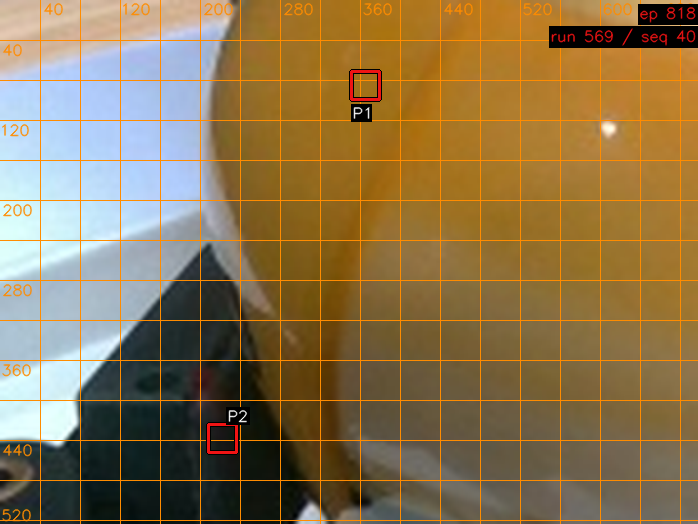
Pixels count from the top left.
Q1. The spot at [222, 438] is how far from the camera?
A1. approx. 78 mm

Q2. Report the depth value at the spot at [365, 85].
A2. approx. 63 mm

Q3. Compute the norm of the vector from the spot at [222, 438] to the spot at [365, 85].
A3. approx. 30 mm

